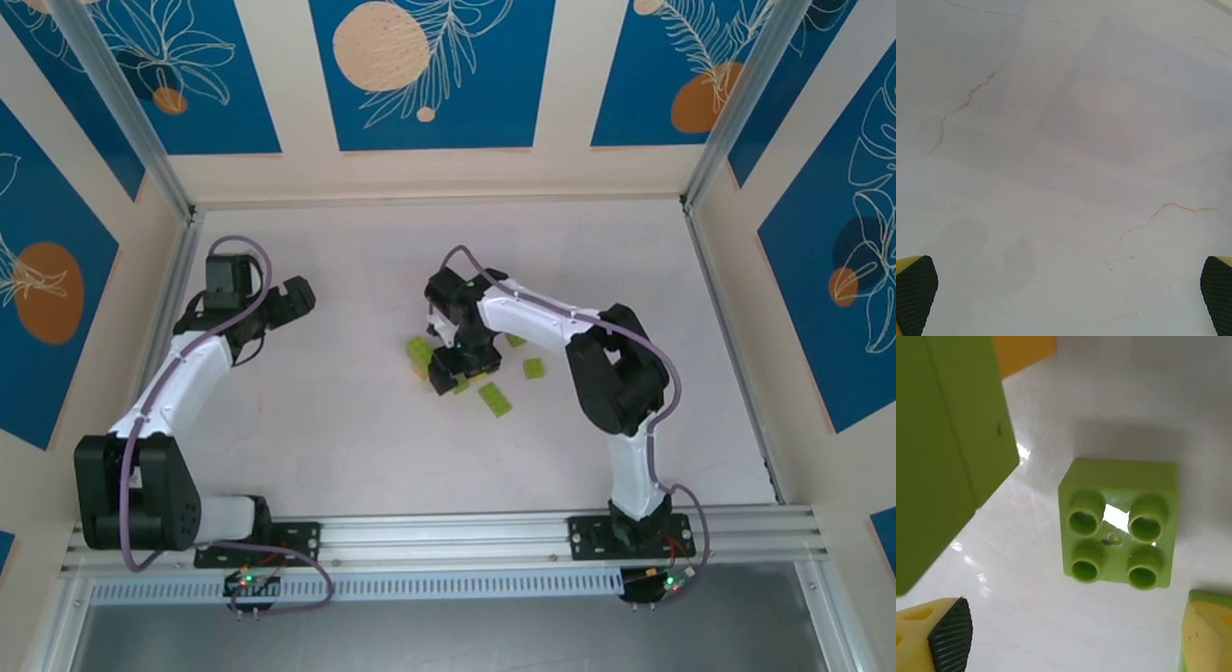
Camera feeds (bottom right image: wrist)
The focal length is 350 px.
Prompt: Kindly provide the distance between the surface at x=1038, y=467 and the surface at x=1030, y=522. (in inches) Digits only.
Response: 0.9

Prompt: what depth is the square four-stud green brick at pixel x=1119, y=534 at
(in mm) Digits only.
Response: 96

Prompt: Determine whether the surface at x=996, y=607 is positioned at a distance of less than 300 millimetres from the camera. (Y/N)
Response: Y

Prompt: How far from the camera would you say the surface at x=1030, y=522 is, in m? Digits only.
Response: 0.127

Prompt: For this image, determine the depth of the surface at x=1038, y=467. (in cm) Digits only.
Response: 11.4

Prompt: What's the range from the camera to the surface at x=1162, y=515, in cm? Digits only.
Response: 8.8

